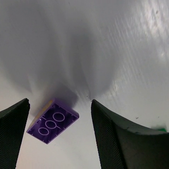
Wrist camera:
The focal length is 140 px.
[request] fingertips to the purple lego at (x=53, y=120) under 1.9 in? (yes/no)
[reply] Yes
